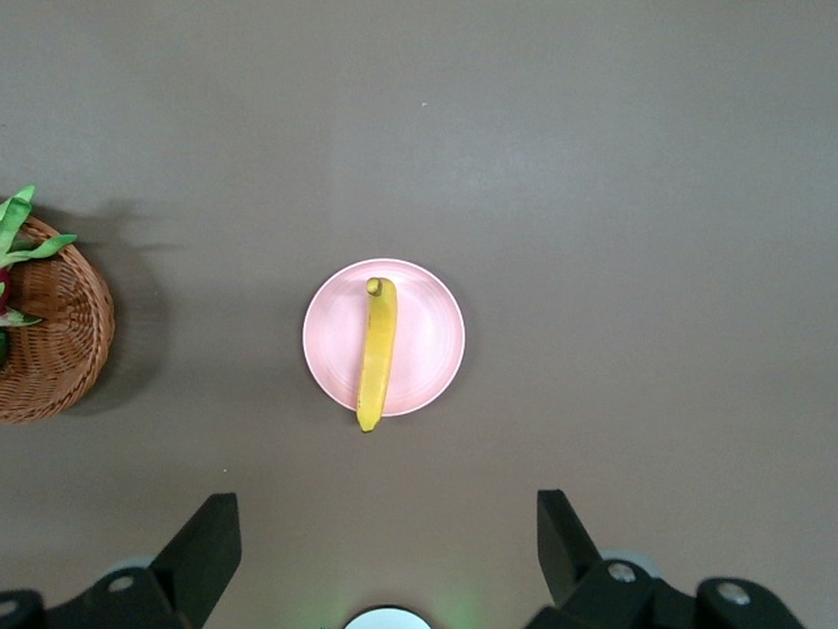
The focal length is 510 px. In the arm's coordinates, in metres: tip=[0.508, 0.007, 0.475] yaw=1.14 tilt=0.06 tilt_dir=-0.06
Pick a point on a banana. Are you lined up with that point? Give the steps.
Banana: pixel (382, 304)
Spot straight below the gripper: (401, 301)
Offset right in the image ≈ -0.021 m
Offset up in the image ≈ 0.002 m
Image right, in the arm's axes = (cos(yaw), sin(yaw)) = (cos(1.14), sin(1.14)) = (0.418, 0.909)
Image up, in the arm's axes = (-sin(yaw), cos(yaw)) = (-0.909, 0.418)
Move = offset right × image right + offset up × image up = -0.021 × (0.418, 0.909) + 0.002 × (-0.909, 0.418) = (-0.011, -0.018) m
Goal = tip + move = (0.508, 0.007) + (-0.011, -0.018) = (0.497, -0.011) m
Length of the move = √((-0.011)² + (-0.018)²) = 0.021 m
Lined up (within 0.02 m)? 0.021 ≥ 0.02, so no
